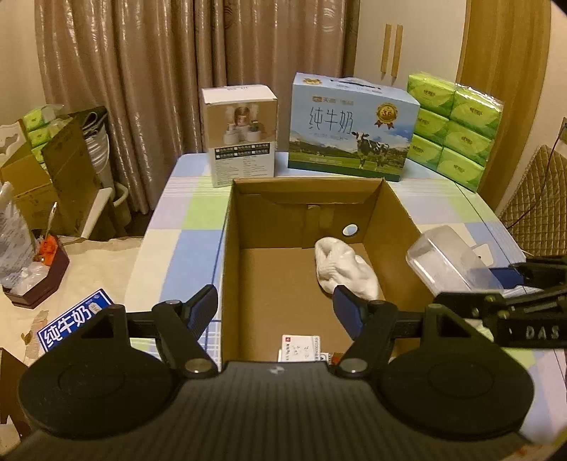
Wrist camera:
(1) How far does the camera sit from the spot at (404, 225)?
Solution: 30.0 cm
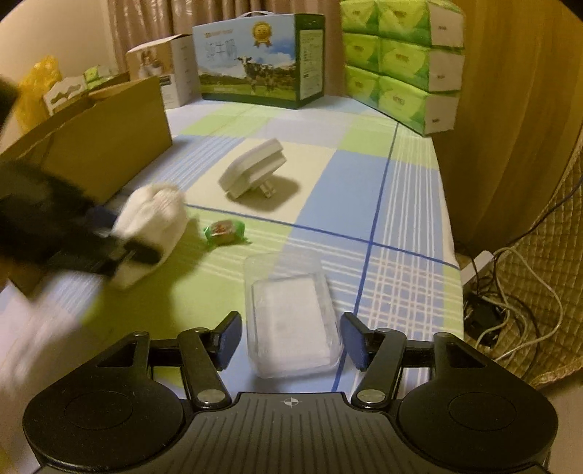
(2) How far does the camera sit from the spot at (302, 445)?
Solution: 4.3 cm
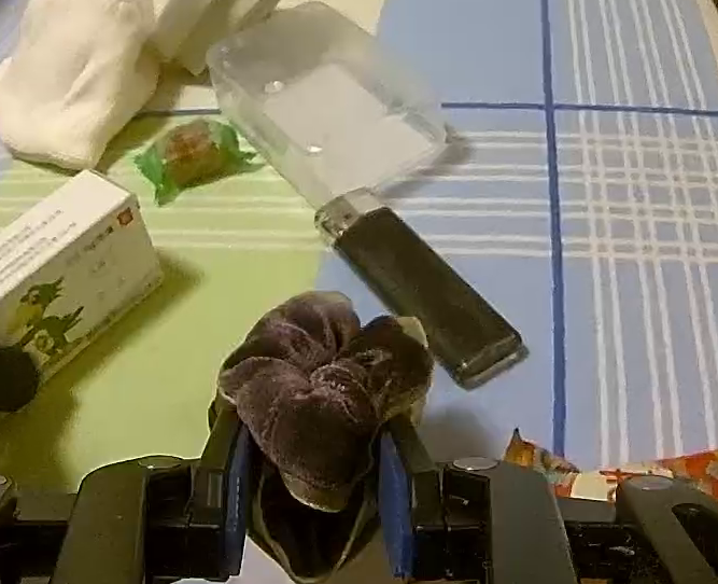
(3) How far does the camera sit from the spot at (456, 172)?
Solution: 28.1 cm
